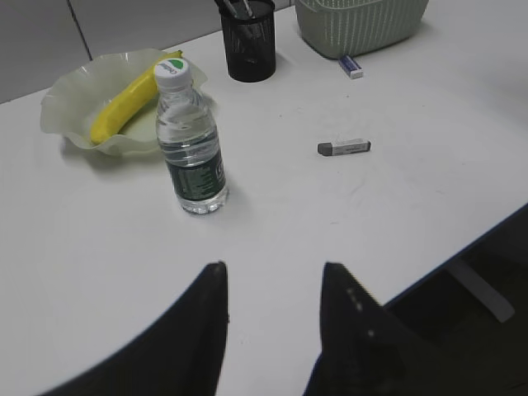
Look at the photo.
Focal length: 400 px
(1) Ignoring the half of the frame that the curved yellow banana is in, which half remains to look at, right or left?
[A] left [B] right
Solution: B
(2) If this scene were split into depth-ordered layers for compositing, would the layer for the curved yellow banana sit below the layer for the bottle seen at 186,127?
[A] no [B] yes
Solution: B
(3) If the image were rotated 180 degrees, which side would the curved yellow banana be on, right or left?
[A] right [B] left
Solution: A
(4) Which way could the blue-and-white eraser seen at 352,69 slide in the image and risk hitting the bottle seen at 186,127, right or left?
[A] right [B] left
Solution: B
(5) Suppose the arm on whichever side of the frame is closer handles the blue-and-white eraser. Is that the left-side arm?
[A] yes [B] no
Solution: B
